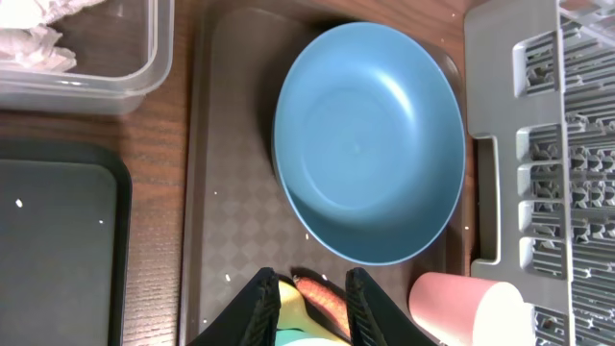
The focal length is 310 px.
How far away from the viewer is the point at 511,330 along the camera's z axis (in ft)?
0.908

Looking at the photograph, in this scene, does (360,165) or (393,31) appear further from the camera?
(360,165)

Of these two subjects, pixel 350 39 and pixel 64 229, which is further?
pixel 350 39

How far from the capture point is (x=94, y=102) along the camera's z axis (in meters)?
0.182

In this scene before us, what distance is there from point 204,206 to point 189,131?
0.189 ft

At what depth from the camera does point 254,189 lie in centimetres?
25.6

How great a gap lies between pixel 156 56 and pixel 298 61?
108 millimetres

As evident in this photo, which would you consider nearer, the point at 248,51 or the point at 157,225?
the point at 157,225

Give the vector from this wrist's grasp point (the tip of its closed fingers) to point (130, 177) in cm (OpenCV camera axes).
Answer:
(-11.9, -3.1, 11.1)

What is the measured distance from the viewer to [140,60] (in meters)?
0.221

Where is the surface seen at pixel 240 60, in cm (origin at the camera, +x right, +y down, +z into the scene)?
(-5.7, -9.3, 25.6)

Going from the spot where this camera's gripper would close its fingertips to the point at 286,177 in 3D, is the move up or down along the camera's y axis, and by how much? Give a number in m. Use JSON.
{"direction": "up", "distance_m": 0.031}

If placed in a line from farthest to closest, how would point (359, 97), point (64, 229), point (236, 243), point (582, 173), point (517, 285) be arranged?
point (582, 173) > point (517, 285) > point (359, 97) > point (236, 243) > point (64, 229)

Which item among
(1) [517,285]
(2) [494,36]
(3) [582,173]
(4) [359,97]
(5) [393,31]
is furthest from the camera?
(3) [582,173]

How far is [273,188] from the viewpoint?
264mm

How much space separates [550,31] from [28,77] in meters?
0.424

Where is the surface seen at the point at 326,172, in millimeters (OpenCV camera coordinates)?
(15, -1, 286)

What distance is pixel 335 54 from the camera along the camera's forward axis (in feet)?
0.884

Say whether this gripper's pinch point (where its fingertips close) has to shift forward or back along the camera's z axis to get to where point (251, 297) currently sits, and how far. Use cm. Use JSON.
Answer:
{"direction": "back", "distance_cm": 2.3}

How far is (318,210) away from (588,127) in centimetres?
50.6

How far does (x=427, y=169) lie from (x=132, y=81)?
0.277 m

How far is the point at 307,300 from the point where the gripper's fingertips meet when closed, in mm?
186

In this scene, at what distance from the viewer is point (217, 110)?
0.805 feet

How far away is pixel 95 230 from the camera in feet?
0.668

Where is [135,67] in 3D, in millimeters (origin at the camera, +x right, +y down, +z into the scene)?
(-124, -75, 219)

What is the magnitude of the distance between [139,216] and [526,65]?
409 mm

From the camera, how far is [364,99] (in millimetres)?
308
